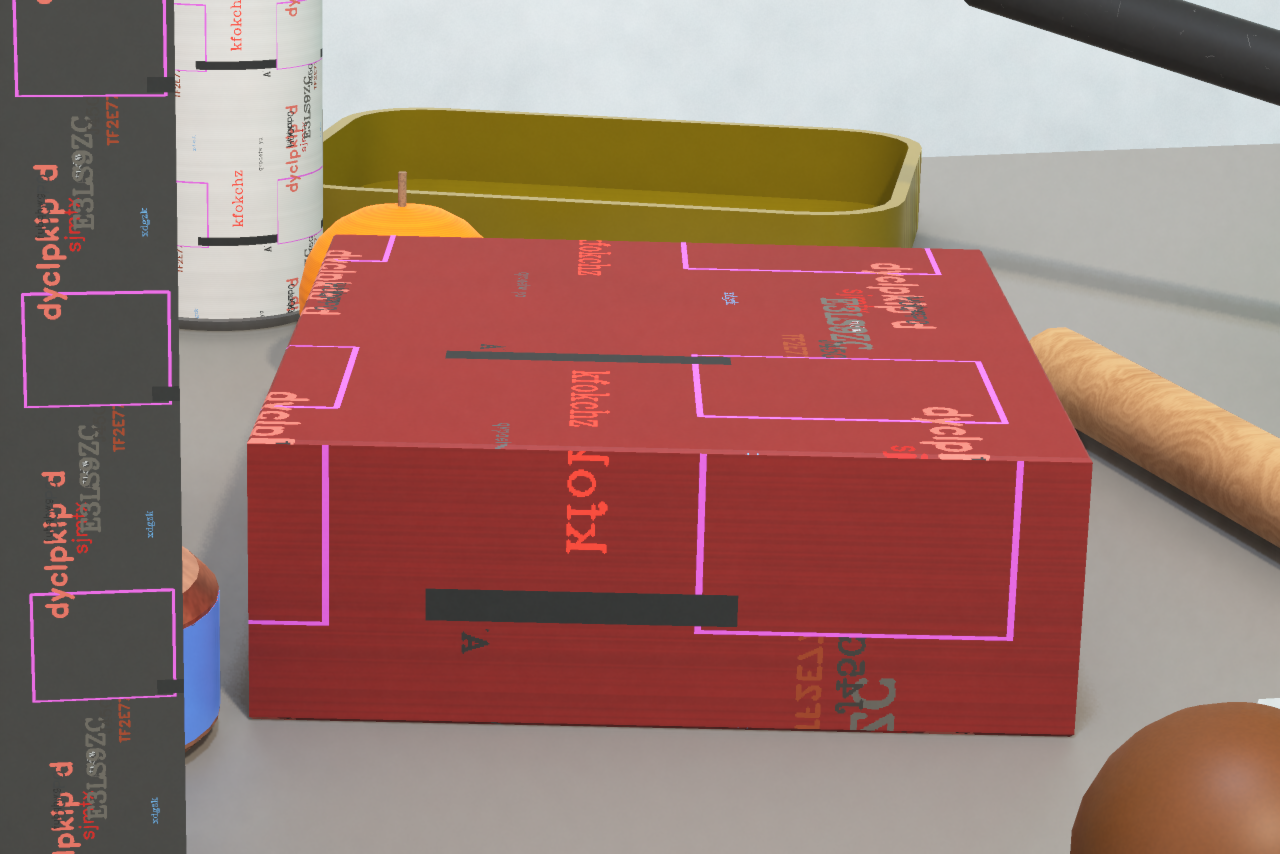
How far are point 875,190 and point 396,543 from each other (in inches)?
22.64

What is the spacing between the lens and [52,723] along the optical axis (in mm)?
521

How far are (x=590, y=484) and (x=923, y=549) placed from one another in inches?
2.82

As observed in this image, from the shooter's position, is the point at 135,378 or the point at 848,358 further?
the point at 848,358

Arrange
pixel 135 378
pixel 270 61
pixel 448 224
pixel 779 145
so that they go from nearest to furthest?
pixel 135 378 → pixel 448 224 → pixel 270 61 → pixel 779 145

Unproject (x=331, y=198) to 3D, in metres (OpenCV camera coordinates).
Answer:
(-0.106, -0.078, 1.065)

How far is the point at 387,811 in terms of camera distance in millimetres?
617

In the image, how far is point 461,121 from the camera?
121.9cm

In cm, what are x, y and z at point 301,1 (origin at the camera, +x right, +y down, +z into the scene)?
(-10.6, -13.4, 97.6)

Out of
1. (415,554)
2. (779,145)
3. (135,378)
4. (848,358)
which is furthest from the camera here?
(779,145)

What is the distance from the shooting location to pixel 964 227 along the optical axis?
117.8 centimetres

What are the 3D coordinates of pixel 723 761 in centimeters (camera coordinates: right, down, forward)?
(1.7, 7.0, 64.8)

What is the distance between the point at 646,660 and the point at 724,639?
0.017 metres

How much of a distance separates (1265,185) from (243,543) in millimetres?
623

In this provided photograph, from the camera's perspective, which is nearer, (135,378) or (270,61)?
(135,378)

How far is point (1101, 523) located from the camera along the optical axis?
81.7cm

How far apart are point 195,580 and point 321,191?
38.0 cm

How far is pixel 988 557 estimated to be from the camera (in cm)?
65.5

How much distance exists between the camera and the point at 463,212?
1.058 metres

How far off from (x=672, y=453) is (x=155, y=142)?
0.589ft

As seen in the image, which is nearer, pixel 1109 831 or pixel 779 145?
pixel 1109 831

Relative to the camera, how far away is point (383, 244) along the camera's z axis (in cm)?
83.2

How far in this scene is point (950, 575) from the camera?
2.151ft
